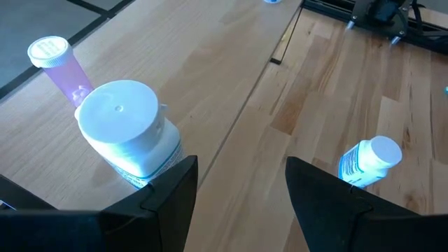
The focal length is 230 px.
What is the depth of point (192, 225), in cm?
30.2
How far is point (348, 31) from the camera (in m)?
0.542
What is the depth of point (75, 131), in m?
0.196
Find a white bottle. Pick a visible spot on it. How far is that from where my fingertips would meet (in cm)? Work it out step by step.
Where the fingertips would meet: at (246, 167), depth: about 11.0 cm
White bottle: at (126, 133), depth: about 10.6 cm
Forward = object depth - fingertip depth = 10.6 - 11.0 = -0.4 cm
Right of the fingertips: about -5.7 cm
Down from the fingertips: about -1.7 cm
Straight-line distance = sqrt(forward^2 + right^2 + down^2) = sqrt((-0.4)^2 + (-5.7)^2 + (-1.7)^2) = 6.0 cm
